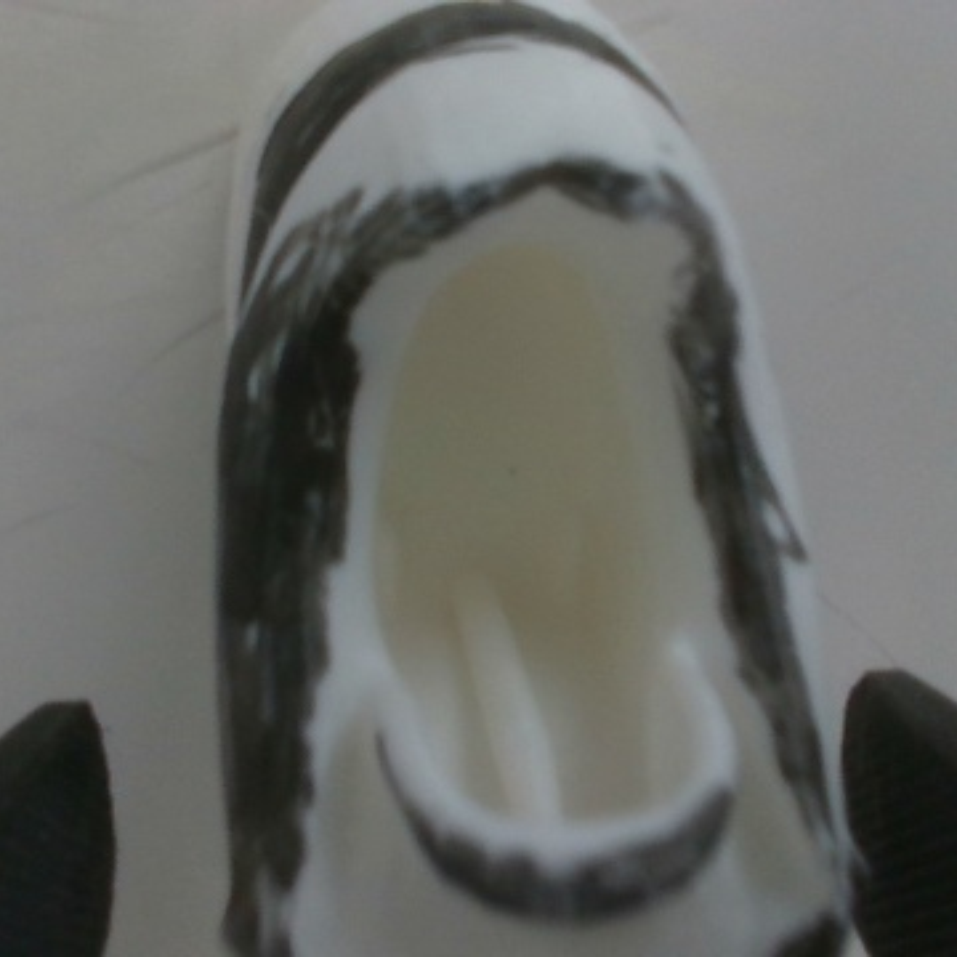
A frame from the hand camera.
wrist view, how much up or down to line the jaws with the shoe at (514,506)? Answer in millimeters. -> 23 up
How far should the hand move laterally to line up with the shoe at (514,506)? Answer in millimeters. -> 3 to the right
